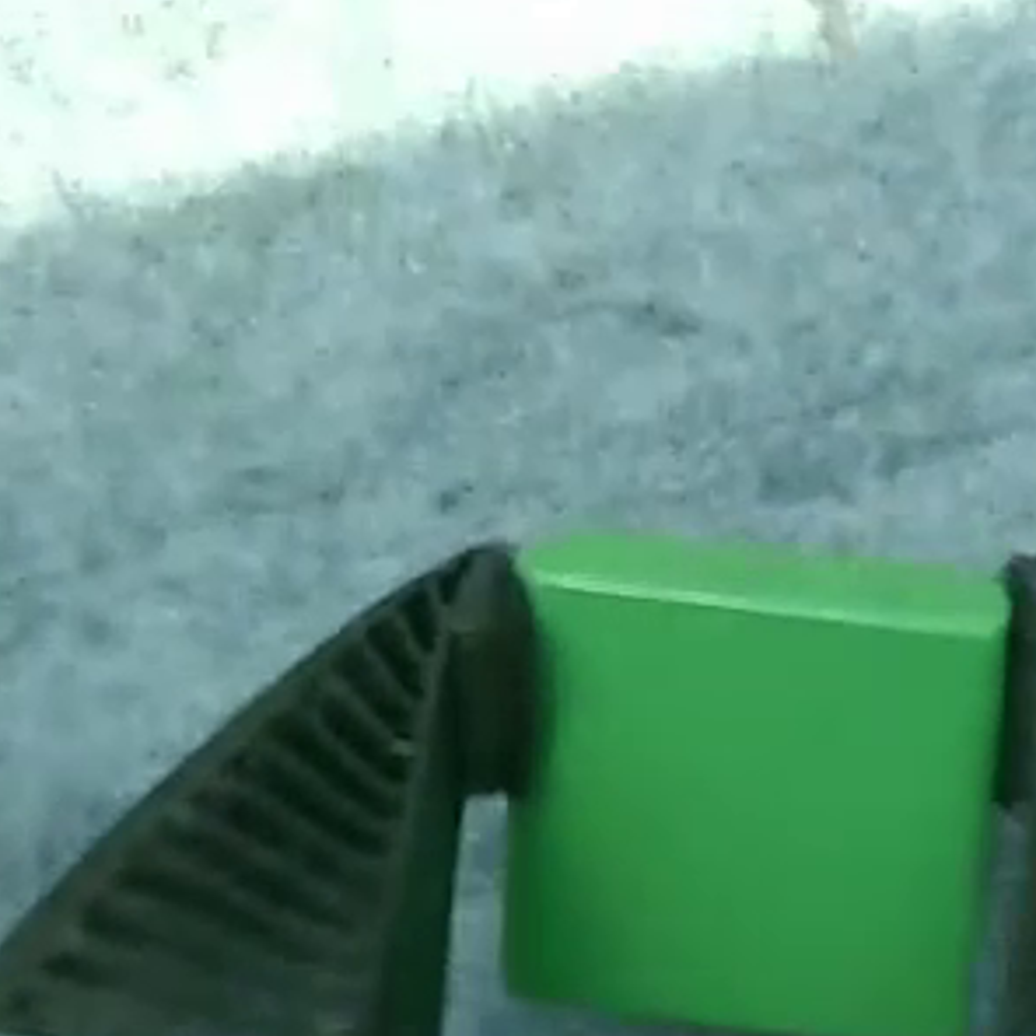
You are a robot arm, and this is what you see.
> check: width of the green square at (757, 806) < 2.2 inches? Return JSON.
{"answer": true}
